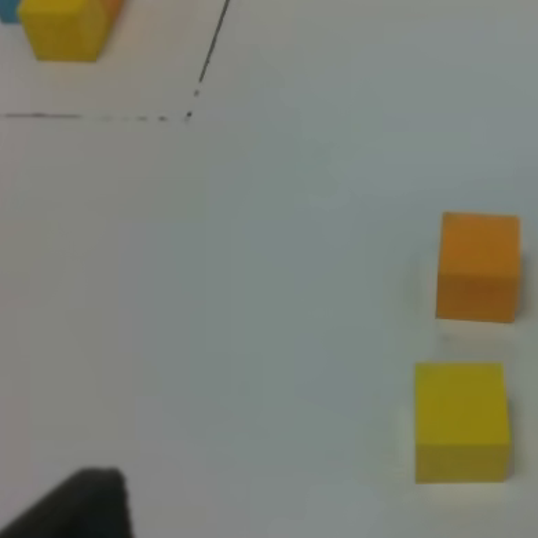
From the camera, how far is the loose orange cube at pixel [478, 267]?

It's about 40.2 cm away.

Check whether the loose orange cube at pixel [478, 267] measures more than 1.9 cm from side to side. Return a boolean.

True

